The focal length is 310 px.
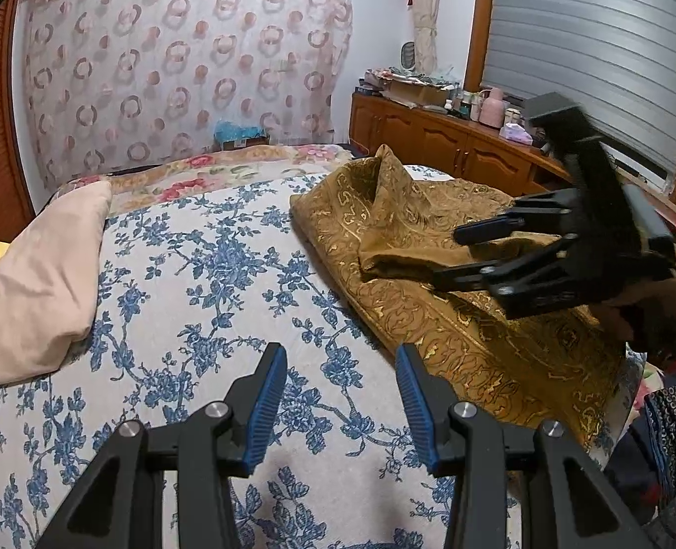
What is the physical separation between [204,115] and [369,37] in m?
1.33

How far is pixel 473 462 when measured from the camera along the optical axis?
0.181 feet

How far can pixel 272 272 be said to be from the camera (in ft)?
0.83

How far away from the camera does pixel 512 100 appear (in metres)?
1.37

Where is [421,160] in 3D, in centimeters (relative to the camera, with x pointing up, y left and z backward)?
(67.0, -48.5, -166.1)

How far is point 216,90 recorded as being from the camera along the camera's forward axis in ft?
5.22

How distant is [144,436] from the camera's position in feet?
0.20

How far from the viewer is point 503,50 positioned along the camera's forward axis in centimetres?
130.7

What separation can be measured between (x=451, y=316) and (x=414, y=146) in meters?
1.71

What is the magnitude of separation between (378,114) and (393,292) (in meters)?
1.98

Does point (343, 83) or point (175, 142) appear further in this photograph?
point (343, 83)

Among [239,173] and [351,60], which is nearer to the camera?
[239,173]

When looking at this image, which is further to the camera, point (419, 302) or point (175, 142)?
point (175, 142)

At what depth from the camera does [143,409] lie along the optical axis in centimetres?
14.3

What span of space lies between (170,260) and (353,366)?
0.19 meters

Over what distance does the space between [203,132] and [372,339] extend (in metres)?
2.01

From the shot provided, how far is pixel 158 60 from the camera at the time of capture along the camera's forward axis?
1.27m

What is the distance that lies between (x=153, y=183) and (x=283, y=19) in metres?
1.40

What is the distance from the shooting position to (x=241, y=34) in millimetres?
1418

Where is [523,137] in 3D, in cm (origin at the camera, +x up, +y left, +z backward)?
(66.4, -89.2, -117.4)

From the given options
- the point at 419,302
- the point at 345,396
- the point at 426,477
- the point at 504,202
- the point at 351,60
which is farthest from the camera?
the point at 351,60

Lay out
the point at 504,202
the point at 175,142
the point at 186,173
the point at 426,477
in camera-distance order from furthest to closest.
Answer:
the point at 175,142, the point at 186,173, the point at 504,202, the point at 426,477

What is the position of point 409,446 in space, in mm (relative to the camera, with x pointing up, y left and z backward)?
(-96, -40, -148)
